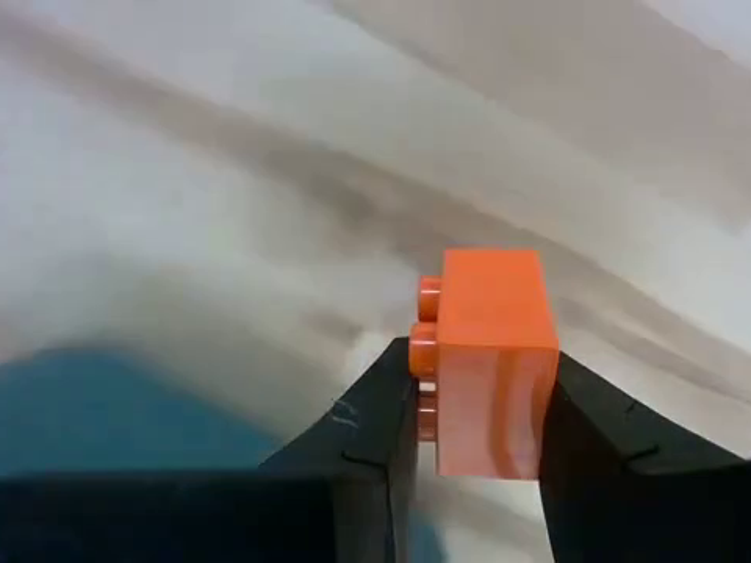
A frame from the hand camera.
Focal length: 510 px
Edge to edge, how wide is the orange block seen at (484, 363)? 0.024m.
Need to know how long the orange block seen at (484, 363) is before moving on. 0.043m.
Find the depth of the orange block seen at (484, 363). 0.081m.
